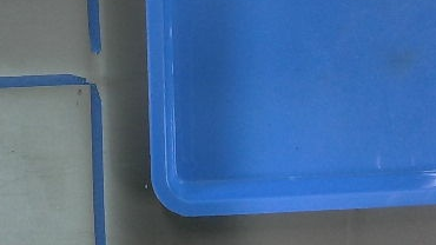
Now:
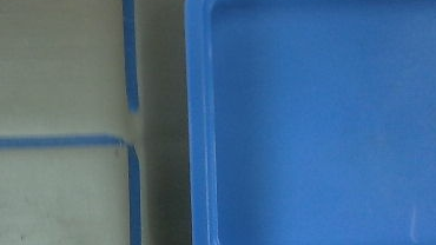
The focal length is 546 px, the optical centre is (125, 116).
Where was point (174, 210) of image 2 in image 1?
[135, 146]
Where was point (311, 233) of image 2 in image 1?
[264, 168]
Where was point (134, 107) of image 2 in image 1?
[96, 49]
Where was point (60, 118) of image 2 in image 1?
[24, 58]
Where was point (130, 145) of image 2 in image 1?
[92, 84]
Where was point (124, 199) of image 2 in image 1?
[86, 136]
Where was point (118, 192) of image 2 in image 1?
[81, 130]
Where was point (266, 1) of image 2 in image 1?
out of view
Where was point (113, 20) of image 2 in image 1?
out of view
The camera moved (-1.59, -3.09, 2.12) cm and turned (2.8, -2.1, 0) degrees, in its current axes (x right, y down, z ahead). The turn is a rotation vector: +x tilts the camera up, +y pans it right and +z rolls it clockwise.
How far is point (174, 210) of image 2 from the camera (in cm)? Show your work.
Same point in image 1: (135, 146)
Lens distortion: small
Without the rotation = (135, 146) rotated by (-2.8, 2.1, 0) degrees = (155, 173)
Shift in y = 173 - 210 = -37 px
Pixels from centre = 173 - 116 = 57 px
Depth = (focal length * move down - pixels from centre * move ahead) / shift = (546 * (-3.09) - 57 * 2.12) / (-37) = (-1687.14 - 120.84) / (-37) = -1807.98 / (-37) = 48.9 cm
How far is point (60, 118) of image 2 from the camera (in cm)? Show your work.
Same point in image 1: (24, 58)
Lens distortion: small
Without the rotation = (24, 58) rotated by (-2.8, 2.1, 0) degrees = (45, 85)
Shift in y = 85 - 118 = -33 px
Pixels from centre = 85 - 116 = -31 px
Depth = (focal length * move down - pixels from centre * move ahead) / shift = (546 * (-3.09) - (-31) * 2.12) / (-33) = (-1687.14 - (-65.72)) / (-33) = -1621.42 / (-33) = 49.1 cm
